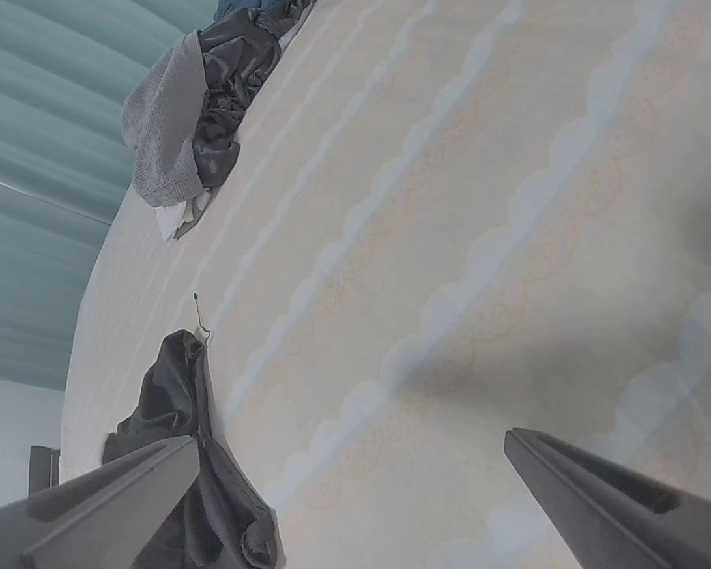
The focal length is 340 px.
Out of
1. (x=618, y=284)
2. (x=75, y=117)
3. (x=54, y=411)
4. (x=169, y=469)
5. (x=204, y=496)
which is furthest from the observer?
(x=54, y=411)

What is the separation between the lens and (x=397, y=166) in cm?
17.7

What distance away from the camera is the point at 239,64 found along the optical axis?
349 mm

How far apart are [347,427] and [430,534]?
0.196 ft

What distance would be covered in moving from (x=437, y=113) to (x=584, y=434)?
0.525 ft

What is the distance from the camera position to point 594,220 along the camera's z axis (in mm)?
104

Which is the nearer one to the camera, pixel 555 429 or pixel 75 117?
pixel 555 429

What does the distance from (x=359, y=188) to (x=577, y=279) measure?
0.13m

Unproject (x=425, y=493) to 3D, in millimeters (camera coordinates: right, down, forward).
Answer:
(27, 80, 118)

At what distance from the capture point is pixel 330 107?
24.1cm

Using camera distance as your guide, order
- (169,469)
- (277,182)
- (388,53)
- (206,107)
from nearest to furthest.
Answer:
(169,469) → (388,53) → (277,182) → (206,107)

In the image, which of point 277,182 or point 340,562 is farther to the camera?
point 277,182

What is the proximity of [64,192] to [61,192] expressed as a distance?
16mm

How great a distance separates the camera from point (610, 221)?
10.0cm

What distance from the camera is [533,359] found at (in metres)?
0.11

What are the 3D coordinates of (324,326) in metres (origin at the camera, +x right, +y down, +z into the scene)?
(-0.016, 0.023, 0.182)

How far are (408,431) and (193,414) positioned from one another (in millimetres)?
196

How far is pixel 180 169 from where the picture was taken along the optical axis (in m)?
0.32

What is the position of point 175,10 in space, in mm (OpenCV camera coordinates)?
(-728, -1113, 1021)

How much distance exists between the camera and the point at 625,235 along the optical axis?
0.10 metres

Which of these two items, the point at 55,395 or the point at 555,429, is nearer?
the point at 555,429

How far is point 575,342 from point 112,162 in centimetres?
180.5

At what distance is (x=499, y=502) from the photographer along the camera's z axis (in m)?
0.10
